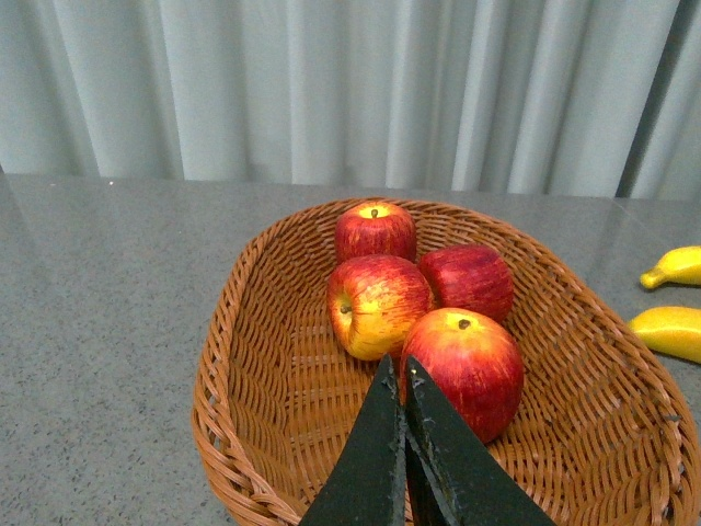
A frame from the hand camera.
What's the camera depth reading for pixel <340, 469>? Answer in a sentence. Measured from the camera, pixel <340, 469> is 6.3 centimeters away.
delta depth pixel <514, 78> vs pixel <171, 248>? Answer in a sentence. The depth of pixel <514, 78> exceeds that of pixel <171, 248> by 13.5 centimeters.
What is the distance between the camera and pixel <49, 186>? Answer in a sentence. The camera depth at pixel <49, 186> is 62.5 centimeters.
Any idea how far pixel <49, 186> is from pixel <514, 78>? Answer in a sentence. Between pixel <49, 186> and pixel <514, 78>, the distance is 67.8 centimeters.
Is distance camera to pixel <355, 347> smaller than 50 centimeters? yep
what depth is pixel <236, 36> at
Answer in a sentence. Along the camera's viewing axis, pixel <236, 36> is 59.3 centimeters out.
